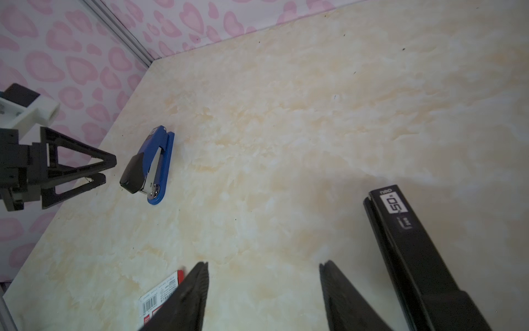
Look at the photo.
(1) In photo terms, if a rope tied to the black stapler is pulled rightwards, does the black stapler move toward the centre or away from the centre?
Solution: away from the centre
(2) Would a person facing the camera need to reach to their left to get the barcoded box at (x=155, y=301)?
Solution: no
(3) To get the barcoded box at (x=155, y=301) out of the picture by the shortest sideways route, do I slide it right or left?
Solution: left
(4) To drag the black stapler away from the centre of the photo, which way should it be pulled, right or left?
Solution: right
